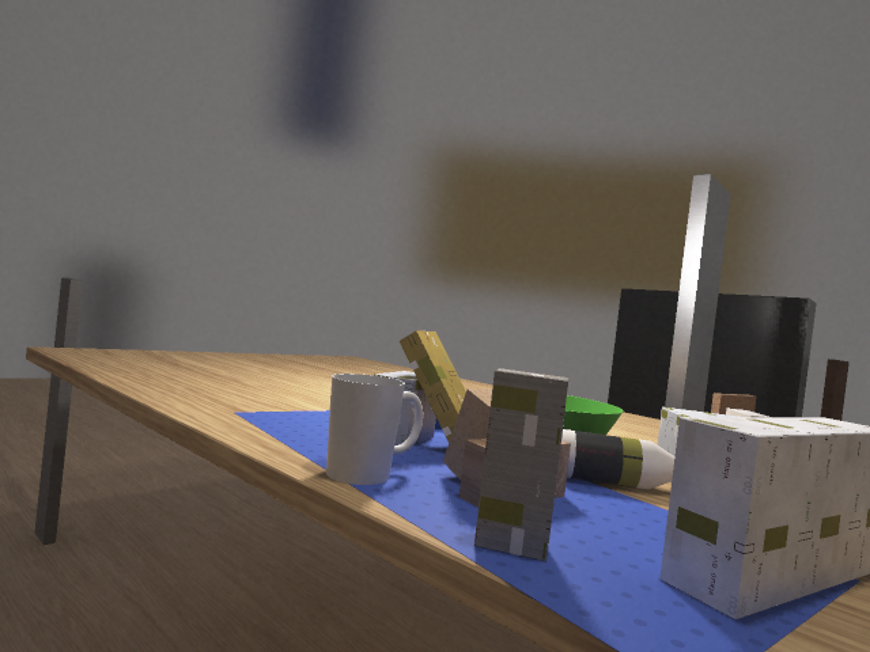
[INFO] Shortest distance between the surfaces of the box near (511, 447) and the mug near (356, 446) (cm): 13.2 centimetres
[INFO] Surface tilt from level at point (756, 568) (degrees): 90°
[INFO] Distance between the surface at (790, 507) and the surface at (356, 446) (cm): 35.5 centimetres
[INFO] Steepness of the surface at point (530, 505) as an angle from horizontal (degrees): 90°
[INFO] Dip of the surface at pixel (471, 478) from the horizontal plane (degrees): 90°
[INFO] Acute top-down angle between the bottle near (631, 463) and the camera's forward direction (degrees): 83°
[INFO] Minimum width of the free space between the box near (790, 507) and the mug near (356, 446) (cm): 25.9 centimetres
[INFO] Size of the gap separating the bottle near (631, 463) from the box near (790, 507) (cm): 12.2 centimetres
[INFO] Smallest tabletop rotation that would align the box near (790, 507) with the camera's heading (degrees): 58°
